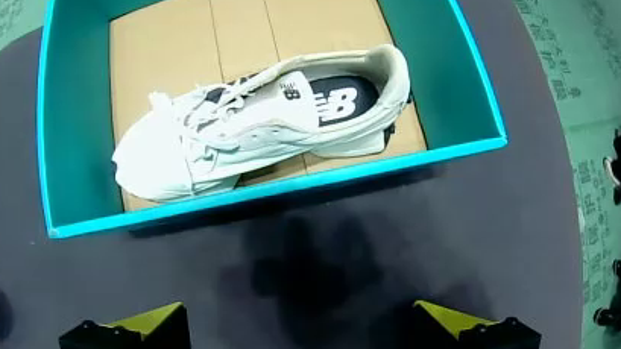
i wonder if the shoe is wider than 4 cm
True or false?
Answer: True.
